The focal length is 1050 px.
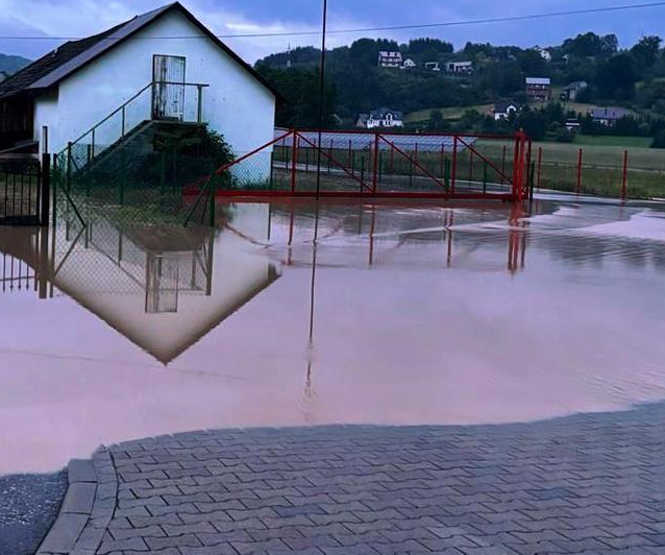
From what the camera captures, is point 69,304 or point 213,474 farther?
point 69,304

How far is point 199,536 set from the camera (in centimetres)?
528

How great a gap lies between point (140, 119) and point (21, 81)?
30.0 ft

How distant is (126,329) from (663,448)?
543 centimetres

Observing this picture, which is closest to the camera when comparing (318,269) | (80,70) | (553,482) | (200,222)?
(553,482)

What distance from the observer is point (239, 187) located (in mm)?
36384

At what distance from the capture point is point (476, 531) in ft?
18.2

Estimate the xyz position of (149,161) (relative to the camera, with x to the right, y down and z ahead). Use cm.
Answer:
(-586, -372, 3311)

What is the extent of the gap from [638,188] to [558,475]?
42617 millimetres

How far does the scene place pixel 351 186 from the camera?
4174cm

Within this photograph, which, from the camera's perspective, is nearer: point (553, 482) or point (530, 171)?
point (553, 482)

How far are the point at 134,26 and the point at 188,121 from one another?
13.0 ft

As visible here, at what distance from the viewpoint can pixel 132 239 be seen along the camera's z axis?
1891 centimetres

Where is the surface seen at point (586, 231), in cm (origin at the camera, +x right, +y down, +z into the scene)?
(596, -110, 2493)

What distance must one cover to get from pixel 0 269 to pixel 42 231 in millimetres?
5100

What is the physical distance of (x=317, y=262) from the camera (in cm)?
1657

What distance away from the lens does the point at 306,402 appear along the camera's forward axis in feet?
26.7

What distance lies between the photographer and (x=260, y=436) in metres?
7.13

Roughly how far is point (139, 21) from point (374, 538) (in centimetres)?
3554

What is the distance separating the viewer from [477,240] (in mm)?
21581

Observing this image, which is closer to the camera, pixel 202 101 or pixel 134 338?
pixel 134 338

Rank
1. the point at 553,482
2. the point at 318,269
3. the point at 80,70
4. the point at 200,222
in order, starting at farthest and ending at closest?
the point at 80,70 → the point at 200,222 → the point at 318,269 → the point at 553,482

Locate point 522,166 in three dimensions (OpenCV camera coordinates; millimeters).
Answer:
(6533, -3829, 36229)
